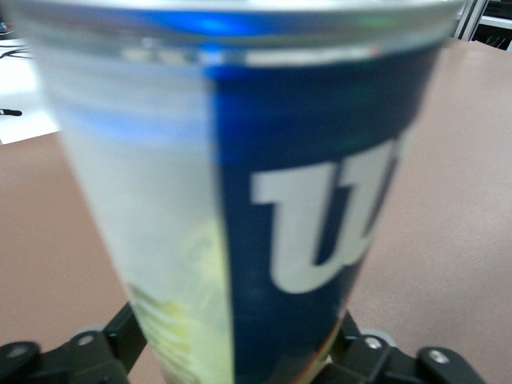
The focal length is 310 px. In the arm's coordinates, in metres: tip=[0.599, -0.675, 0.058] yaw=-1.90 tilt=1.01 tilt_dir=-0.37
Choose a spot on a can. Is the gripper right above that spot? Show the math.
Can: at (241, 200)
Spot straight below the gripper: (239, 312)
Offset right in the image ~ 0.000 m
Offset up in the image ~ -0.016 m (measured in the arm's xy plane; from this camera angle, the point appears above the landing spot)
Image right, in the arm's axes = (cos(yaw), sin(yaw)) = (cos(-1.90), sin(-1.90)) = (-0.323, -0.946)
Image up, in the arm's axes = (-sin(yaw), cos(yaw)) = (0.946, -0.323)
Move = offset right * image right + offset up * image up = 0.000 * (-0.323, -0.946) + (-0.016) * (0.946, -0.323) = (-0.015, 0.005) m
Goal = tip + move = (0.599, -0.675) + (-0.015, 0.005) = (0.584, -0.670) m
Distance to move = sqrt((-0.015)**2 + 0.005**2) = 0.016 m
Lined up (within 0.02 m)? 0.016 < 0.02, so yes
